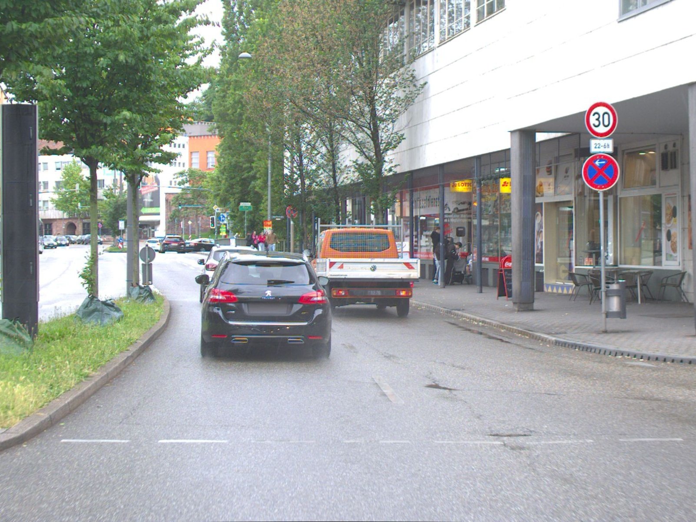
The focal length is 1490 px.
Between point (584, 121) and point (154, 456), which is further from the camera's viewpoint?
point (584, 121)

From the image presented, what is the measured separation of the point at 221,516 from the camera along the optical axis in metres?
8.46

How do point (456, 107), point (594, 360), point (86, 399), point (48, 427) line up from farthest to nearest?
point (456, 107) → point (594, 360) → point (86, 399) → point (48, 427)

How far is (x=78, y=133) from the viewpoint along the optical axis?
23853 millimetres

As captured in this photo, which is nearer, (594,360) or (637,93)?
(594,360)

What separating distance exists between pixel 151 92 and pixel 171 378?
794 cm

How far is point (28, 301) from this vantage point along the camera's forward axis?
18506 millimetres

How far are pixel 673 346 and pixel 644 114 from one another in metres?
6.40

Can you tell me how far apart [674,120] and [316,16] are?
28.5 metres

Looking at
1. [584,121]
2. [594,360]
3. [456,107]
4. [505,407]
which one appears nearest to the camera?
[505,407]

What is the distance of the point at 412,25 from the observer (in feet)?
167

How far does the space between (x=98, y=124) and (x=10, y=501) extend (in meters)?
16.0

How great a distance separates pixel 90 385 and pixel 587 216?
964 inches

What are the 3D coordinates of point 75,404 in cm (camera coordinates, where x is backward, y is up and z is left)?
(-1366, -131, 250)

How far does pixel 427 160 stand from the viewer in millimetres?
48574

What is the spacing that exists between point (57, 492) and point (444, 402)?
6673mm

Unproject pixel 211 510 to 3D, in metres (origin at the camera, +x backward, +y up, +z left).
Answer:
(-8.63, -1.44, 0.79)

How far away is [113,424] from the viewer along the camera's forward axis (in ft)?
42.9

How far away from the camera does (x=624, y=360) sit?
2111cm

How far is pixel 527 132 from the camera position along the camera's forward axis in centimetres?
3193

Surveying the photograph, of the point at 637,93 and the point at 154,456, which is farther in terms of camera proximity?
the point at 637,93

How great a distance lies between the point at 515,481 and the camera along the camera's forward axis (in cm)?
982

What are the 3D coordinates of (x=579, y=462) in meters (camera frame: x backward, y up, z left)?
(-11.00, -1.47, -1.70)
